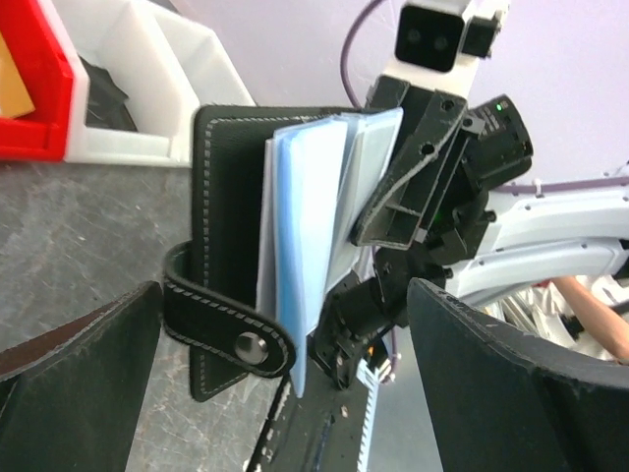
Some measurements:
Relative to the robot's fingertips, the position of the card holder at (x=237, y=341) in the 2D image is lower.
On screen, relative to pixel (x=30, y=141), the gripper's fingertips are lower.
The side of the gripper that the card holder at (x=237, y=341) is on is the left.
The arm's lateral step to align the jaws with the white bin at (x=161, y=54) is 12.3 cm left.
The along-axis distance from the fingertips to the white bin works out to 32.9 cm.
